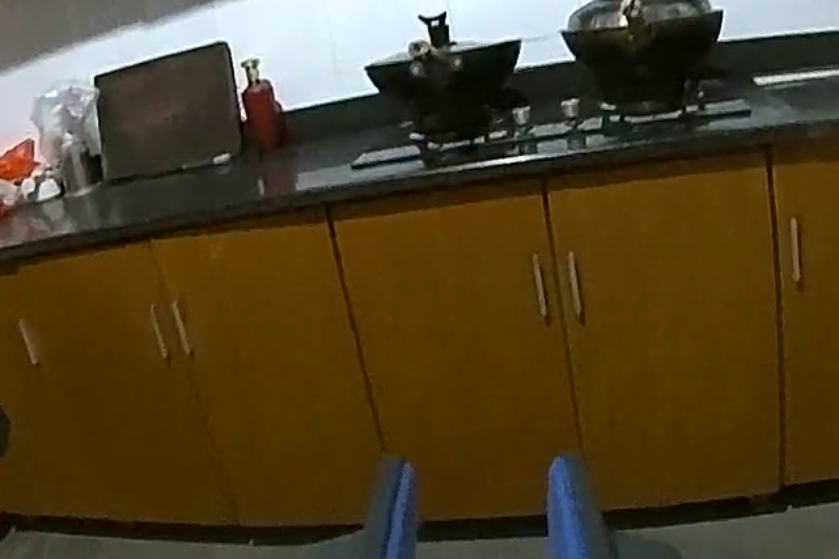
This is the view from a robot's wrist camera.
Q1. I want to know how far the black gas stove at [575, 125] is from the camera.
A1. The black gas stove at [575, 125] sits about 144.9cm away.

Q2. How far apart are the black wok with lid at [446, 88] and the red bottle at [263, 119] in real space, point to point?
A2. 62.3cm

